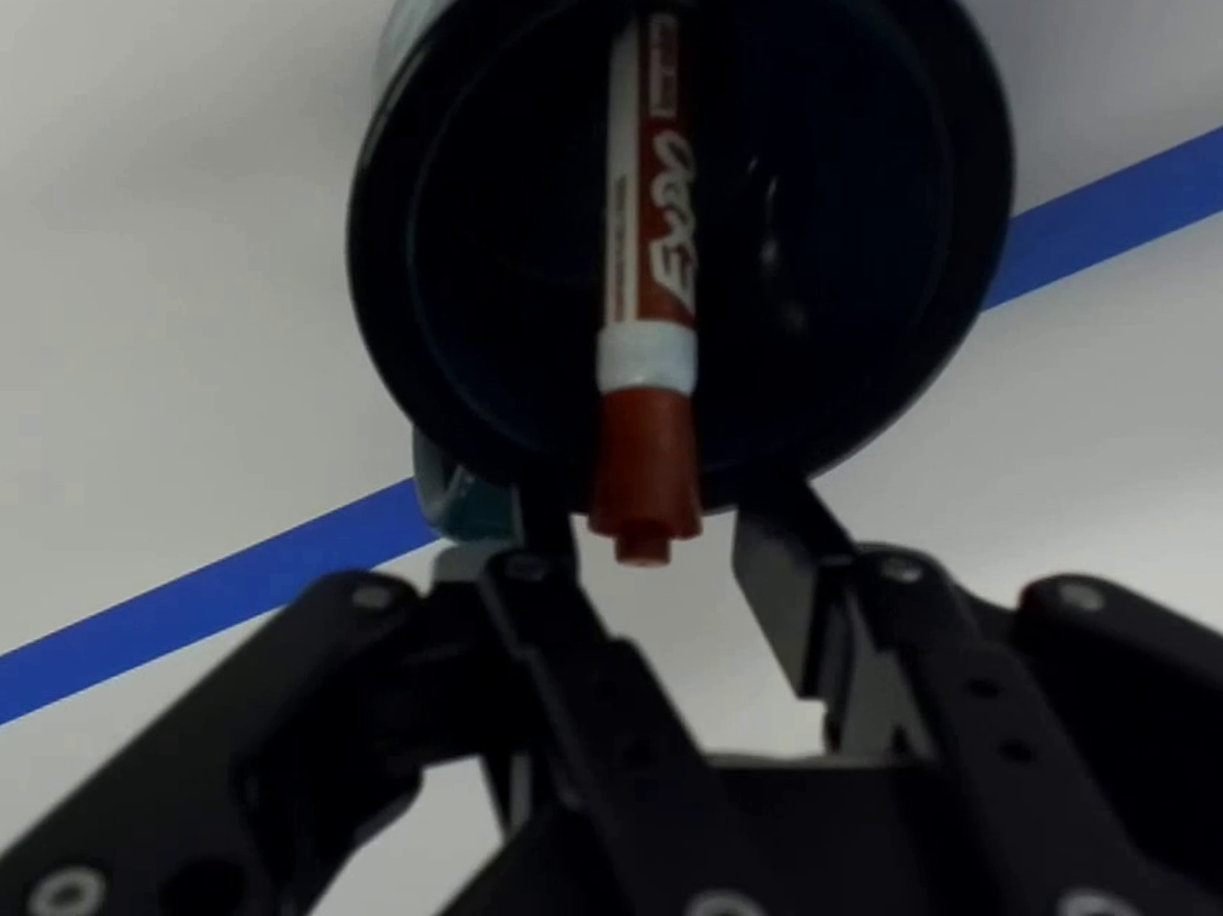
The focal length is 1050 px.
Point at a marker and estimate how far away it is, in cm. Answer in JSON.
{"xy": [651, 230], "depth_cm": 18.4}
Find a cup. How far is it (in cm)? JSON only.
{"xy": [978, 173], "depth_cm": 16.2}
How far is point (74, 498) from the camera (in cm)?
29.0
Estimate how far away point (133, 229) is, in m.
0.250
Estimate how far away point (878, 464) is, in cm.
31.0
